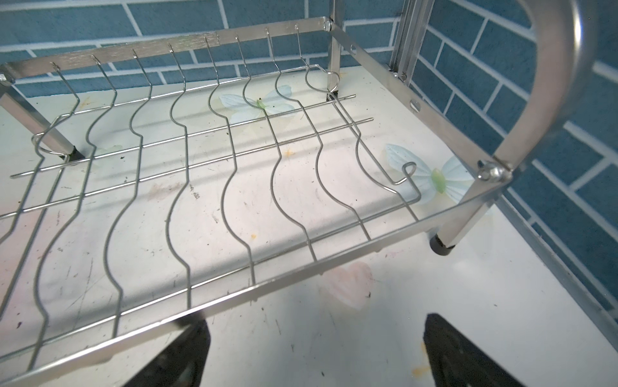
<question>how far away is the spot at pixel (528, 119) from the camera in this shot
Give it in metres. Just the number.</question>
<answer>0.103</answer>
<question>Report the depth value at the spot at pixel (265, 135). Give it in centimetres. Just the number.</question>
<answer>25.7</answer>
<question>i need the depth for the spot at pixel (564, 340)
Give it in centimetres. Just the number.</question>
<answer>14.5</answer>
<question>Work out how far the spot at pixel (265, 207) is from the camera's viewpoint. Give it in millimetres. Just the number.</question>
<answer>199</answer>
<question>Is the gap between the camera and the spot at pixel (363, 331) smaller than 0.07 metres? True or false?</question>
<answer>false</answer>
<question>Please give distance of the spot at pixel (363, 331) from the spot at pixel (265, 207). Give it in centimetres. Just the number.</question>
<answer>12.0</answer>
